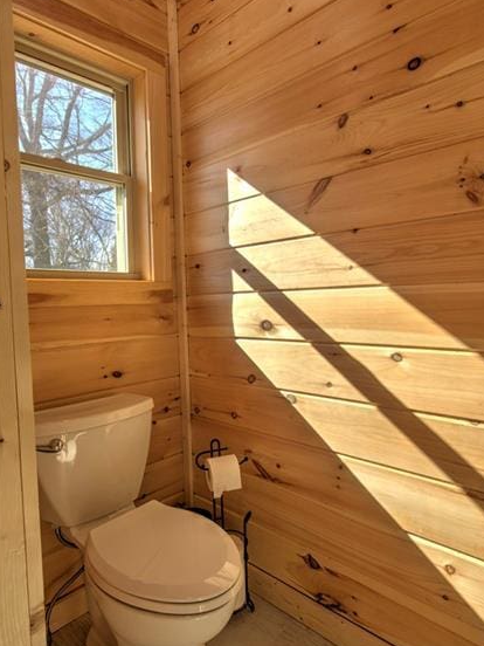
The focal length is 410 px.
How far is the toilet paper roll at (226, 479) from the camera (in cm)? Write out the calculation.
Edge pixels: (222, 455), (222, 496)
Actual span ≈ 14.6 cm
Span in pixels = 496 − 455 = 41 px
Distance = focal length × actual span / span in pixels = 410 × 14.6 / 41 = 146.0 cm
